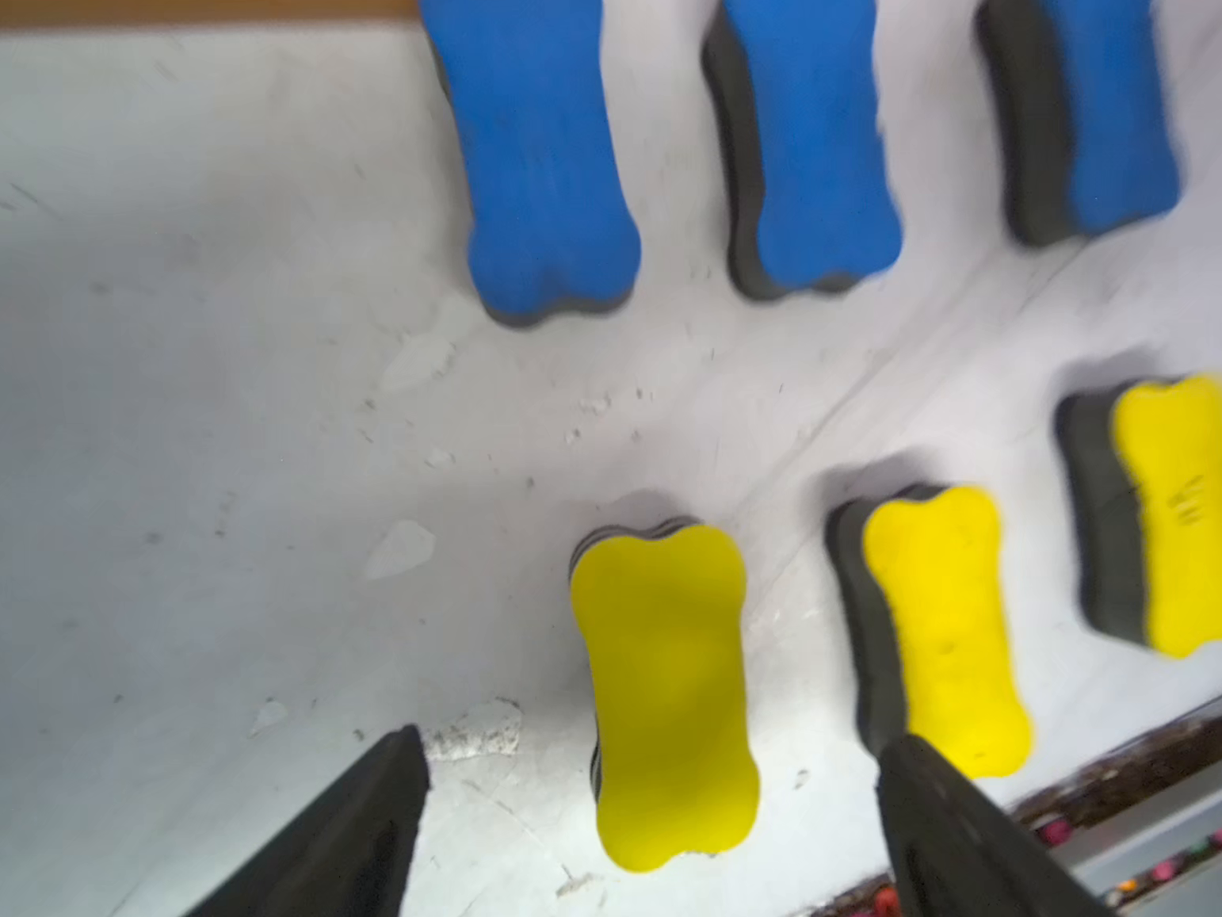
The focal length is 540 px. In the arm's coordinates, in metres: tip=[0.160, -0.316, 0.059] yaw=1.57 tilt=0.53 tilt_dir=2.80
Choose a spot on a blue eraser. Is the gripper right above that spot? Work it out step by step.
Blue eraser: at (515, 43)
Spot straight below the gripper: (638, 708)
Gap right in the image ≈ -0.027 m
Gap up in the image ≈ 0.133 m
Image right, in the arm's axes = (cos(yaw), sin(yaw)) = (cos(1.57), sin(1.57)) = (0.001, 1.000)
Image up, in the arm's axes = (-sin(yaw), cos(yaw)) = (-1.000, 0.001)
Move = gap right × image right + gap up × image up = -0.027 × (0.001, 1.000) + 0.133 × (-1.000, 0.001) = (-0.133, -0.027) m
New position = tip + move = (0.160, -0.316) + (-0.133, -0.027) = (0.027, -0.343) m
Length of the move = √((-0.133)² + (-0.027)²) = 0.136 m
Lined up (within 0.02 m)? 0.136 ≥ 0.02, so no
